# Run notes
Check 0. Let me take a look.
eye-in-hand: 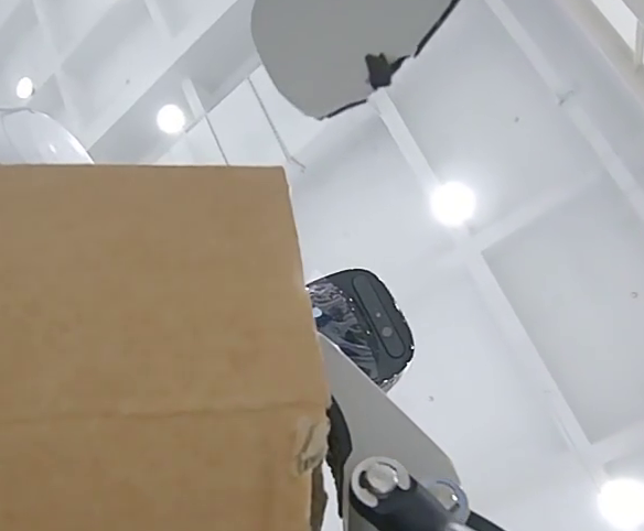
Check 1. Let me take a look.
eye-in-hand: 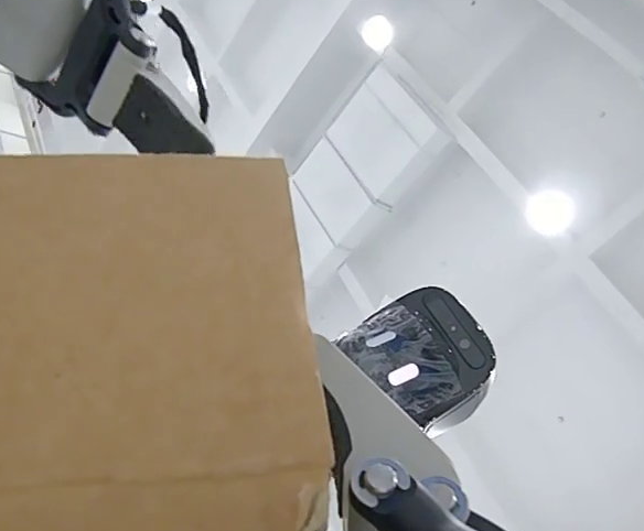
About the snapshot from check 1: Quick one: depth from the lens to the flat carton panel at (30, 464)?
0.06 meters from the camera.
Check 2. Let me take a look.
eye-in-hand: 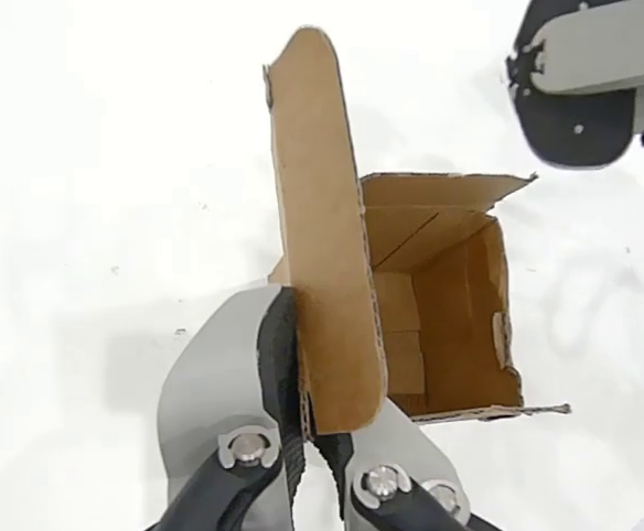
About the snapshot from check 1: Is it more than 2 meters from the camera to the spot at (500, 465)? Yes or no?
Yes
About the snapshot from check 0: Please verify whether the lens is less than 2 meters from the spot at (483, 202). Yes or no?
No
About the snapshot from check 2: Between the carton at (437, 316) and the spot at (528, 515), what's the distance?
About 0.12 meters.
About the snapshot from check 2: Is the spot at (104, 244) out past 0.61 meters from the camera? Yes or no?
No
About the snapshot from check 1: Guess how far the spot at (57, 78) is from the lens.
It's 0.19 meters away.
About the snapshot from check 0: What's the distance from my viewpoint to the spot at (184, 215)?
Approximately 0.10 meters.
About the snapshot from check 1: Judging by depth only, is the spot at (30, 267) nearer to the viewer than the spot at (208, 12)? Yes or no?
Yes
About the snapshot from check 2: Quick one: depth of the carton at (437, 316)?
0.25 meters or so.
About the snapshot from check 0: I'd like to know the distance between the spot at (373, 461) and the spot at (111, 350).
Best guess: 0.05 meters.
